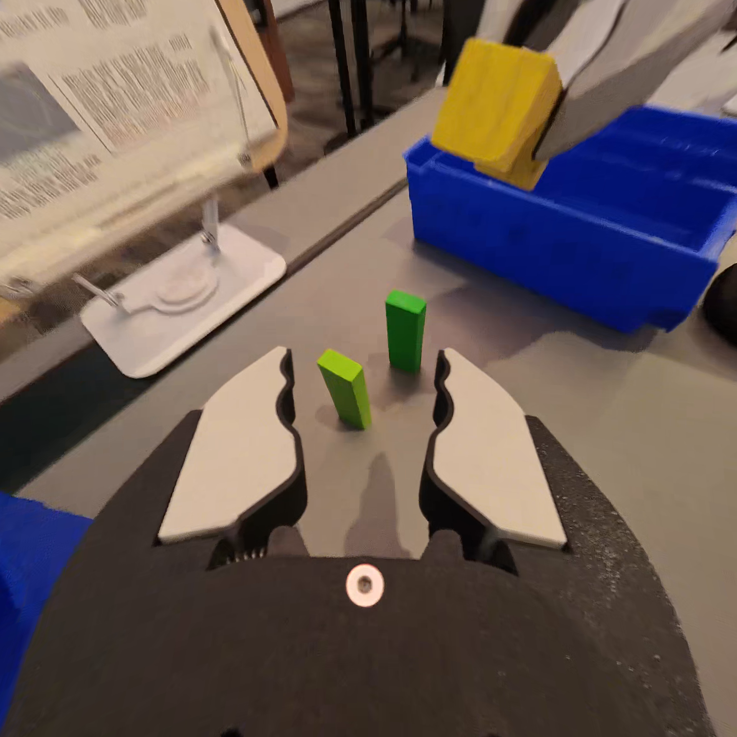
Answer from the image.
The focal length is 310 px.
1. Of the white document stand at pixel (183,295) and the dark green pillar at pixel (405,331), which is a longer way from the camera?
the white document stand
2. Which one is less deep in the scene, the blue bin at pixel (578,239) or the spot at (541,454)?
the spot at (541,454)
3. Checking: how far is the spot at (590,2) from the white document stand at pixel (183,295) (centimetres)? Roughly is fine. Don't use digits.
one hundred forty-four centimetres
4. ok so the light green pillar at pixel (346,390) and the spot at (275,32), which one is further away from the camera in this shot
the spot at (275,32)
5. Seen from the camera, which is farther off, the spot at (243,521) or the spot at (107,142)?
the spot at (107,142)
6. Tell me how far it is between the light green pillar at pixel (346,390) and the blue bin at pixel (578,239). (in centimetres) Roughly is fine. Don't use digits.
twenty-four centimetres
7. Give me the depth of the spot at (151,44). (in centimetres) Roughly is fine. Don't use digits.
twenty-two centimetres
8. Which is the more faraway one, the spot at (323,138) or the spot at (590,2)?
the spot at (323,138)
